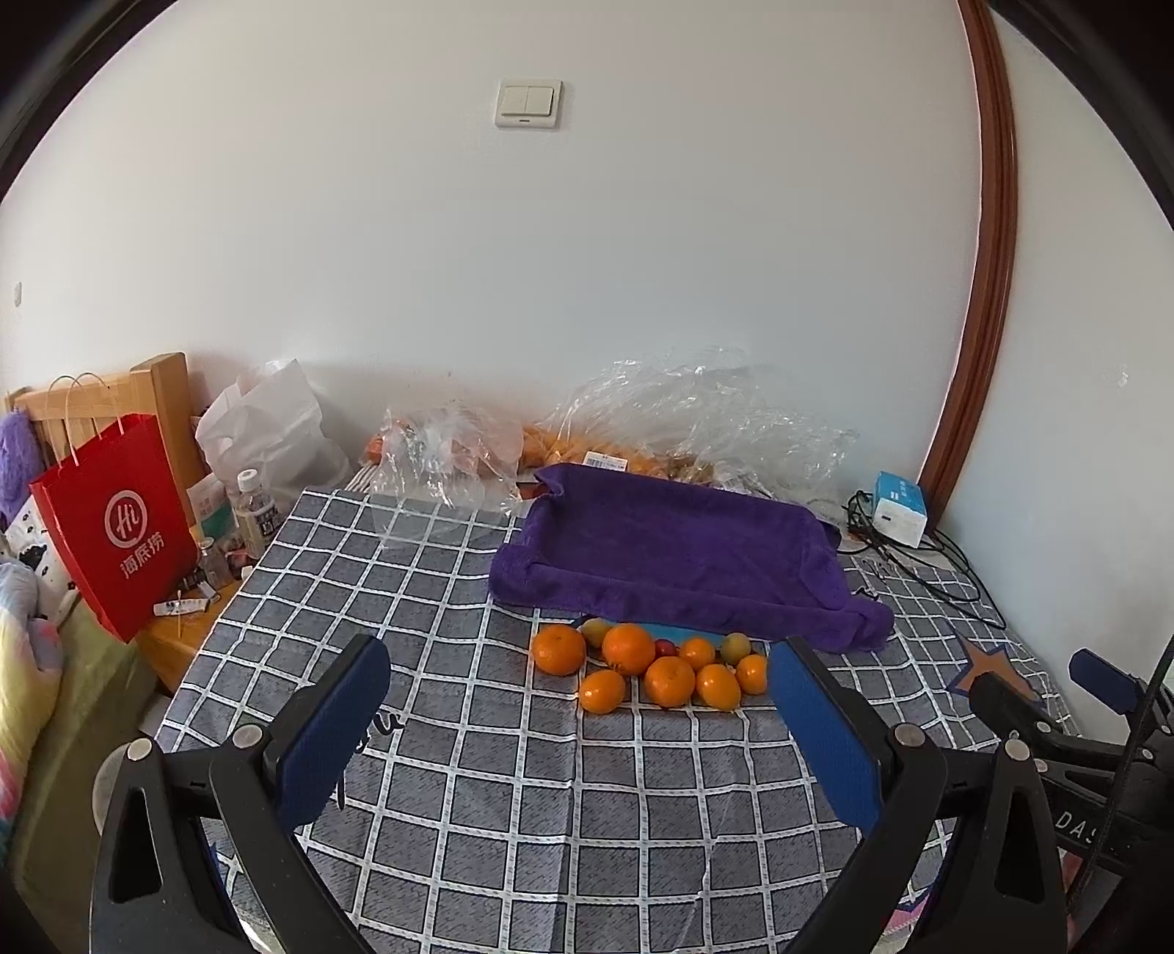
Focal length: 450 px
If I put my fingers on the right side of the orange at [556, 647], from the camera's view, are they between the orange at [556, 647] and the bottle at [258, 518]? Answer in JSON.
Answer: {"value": "no"}
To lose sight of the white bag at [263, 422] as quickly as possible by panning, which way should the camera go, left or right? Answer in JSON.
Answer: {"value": "right"}
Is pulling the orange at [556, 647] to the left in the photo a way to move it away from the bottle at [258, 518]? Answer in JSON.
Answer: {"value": "no"}
